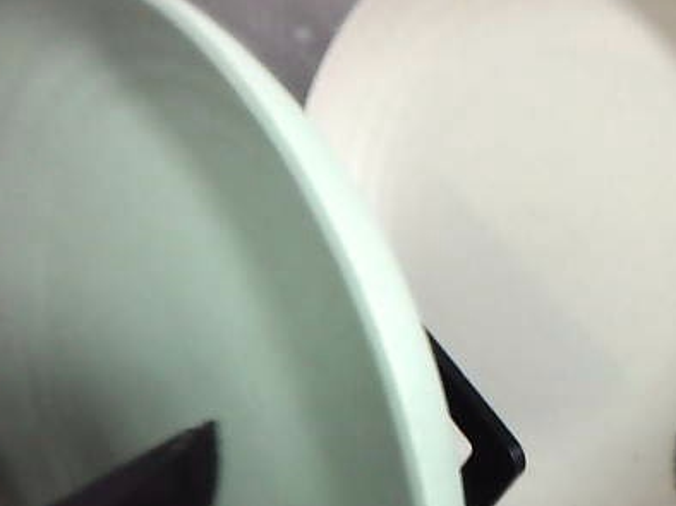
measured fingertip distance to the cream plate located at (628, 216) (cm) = 13.1
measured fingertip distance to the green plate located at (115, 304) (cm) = 10.9
